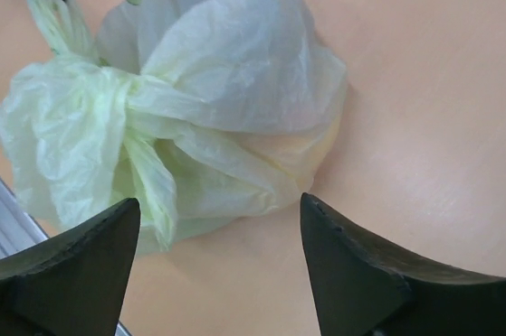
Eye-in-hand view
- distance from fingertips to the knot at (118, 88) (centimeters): 10.3
